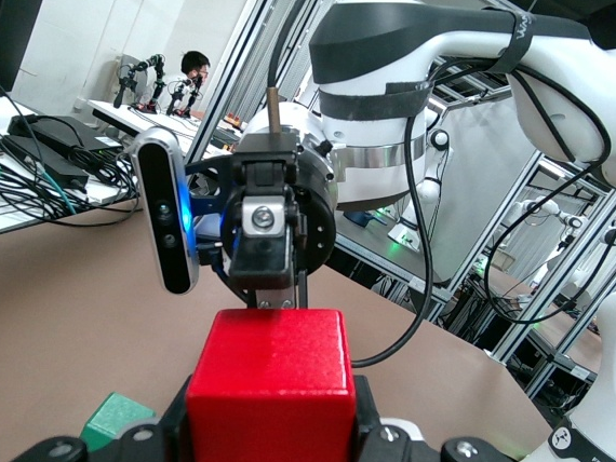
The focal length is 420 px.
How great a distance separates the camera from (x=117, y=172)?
1.116 meters

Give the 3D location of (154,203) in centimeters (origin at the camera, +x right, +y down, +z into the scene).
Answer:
(-7.8, -1.4, 21.2)

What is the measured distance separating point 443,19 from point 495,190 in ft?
7.249

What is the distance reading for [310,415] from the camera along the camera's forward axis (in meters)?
0.119

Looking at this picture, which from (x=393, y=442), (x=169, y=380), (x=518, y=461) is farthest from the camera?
(x=518, y=461)

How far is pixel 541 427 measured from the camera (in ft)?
3.321

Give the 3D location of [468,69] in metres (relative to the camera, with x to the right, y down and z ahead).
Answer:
(0.149, -0.150, 0.392)

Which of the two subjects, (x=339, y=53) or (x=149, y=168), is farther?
(x=339, y=53)

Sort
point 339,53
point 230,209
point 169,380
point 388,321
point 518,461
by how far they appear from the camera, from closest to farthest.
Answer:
1. point 230,209
2. point 339,53
3. point 169,380
4. point 518,461
5. point 388,321

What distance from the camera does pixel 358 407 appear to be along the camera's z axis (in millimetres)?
132

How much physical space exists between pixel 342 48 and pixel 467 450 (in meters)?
0.307

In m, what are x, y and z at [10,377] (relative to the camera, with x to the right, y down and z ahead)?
(-0.311, 0.153, 0.427)

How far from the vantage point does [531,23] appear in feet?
1.199

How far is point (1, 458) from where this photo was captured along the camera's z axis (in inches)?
13.96

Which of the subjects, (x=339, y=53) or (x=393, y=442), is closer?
(x=393, y=442)

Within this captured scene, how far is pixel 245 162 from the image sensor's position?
17.5cm

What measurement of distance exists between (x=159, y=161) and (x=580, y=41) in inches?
15.99

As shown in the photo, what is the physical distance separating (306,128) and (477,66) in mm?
169

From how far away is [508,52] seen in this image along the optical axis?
36.7 cm

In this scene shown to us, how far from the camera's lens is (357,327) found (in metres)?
1.016

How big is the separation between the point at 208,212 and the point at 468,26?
27.4 cm

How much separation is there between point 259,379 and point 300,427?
0.060 ft
